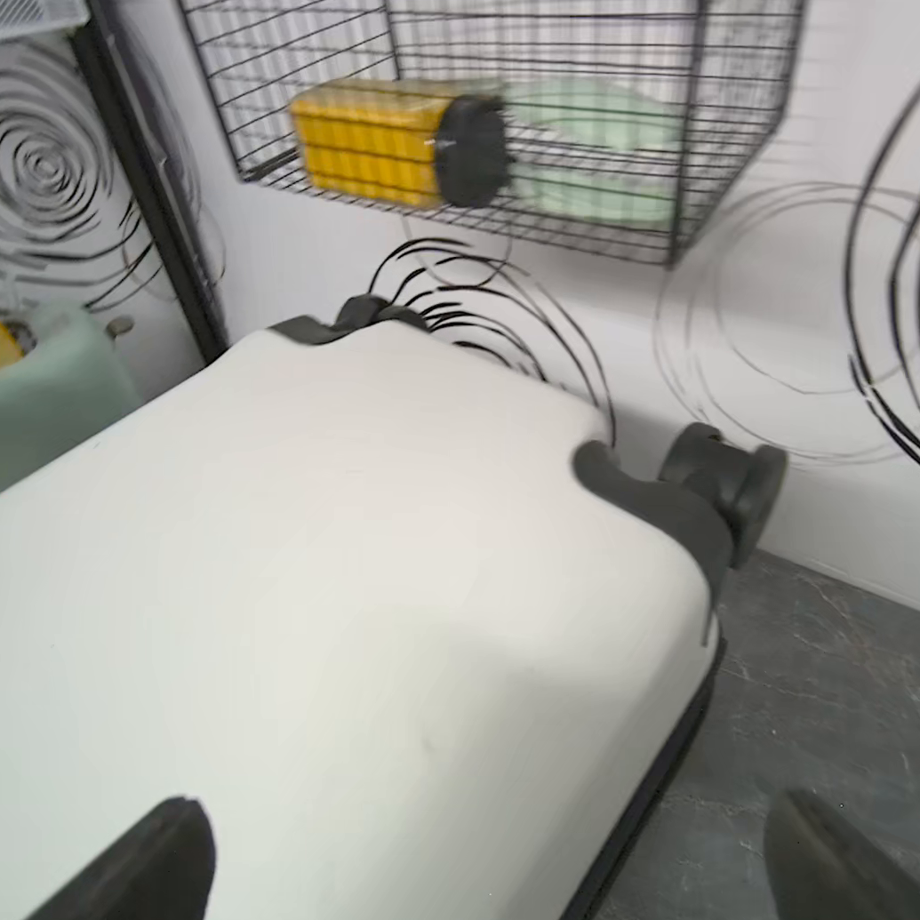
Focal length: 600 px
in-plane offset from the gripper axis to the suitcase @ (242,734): 80 millimetres left, 65 millimetres down.
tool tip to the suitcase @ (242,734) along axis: 74 millimetres.
